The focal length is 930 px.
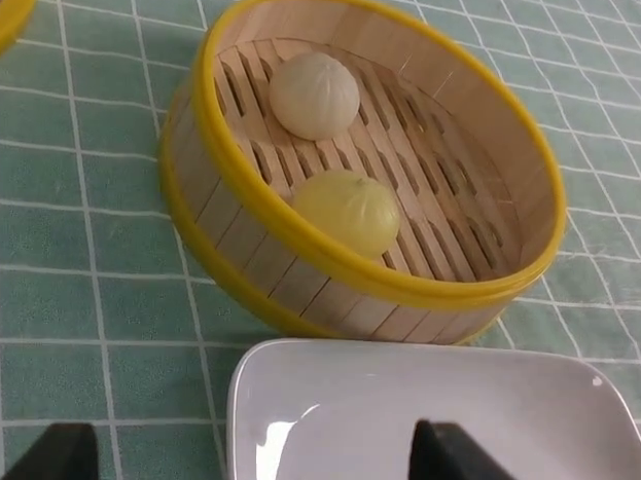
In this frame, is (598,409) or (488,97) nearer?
(598,409)

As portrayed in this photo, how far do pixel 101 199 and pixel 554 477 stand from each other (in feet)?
0.894

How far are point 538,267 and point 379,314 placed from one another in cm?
9.2

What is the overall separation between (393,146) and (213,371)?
0.200 metres

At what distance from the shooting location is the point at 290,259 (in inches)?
17.33

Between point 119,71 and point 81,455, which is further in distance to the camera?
point 119,71

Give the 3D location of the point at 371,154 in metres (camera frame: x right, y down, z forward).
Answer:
(0.030, -0.050, 0.554)

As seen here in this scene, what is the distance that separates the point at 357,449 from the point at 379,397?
32mm

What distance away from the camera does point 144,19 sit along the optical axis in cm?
57.7

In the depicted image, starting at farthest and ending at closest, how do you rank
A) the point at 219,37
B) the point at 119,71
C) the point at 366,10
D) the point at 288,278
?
the point at 366,10, the point at 119,71, the point at 219,37, the point at 288,278

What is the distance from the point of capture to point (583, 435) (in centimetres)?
50.9

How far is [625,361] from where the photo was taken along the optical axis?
58.3cm

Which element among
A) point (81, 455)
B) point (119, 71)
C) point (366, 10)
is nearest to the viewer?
point (81, 455)

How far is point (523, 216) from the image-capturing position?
0.562 meters

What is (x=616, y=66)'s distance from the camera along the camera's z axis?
0.822m

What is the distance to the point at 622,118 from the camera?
76.9 cm

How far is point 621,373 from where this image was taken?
0.575 metres

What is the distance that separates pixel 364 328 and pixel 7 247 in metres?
0.177

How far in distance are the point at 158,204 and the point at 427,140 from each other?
0.610 feet

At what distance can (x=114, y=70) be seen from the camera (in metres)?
0.537

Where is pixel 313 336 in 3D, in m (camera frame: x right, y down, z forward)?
(-0.004, 0.049, 0.469)

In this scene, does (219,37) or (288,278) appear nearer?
(288,278)

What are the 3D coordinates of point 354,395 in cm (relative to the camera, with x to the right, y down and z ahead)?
(1.6, 7.6, 45.7)
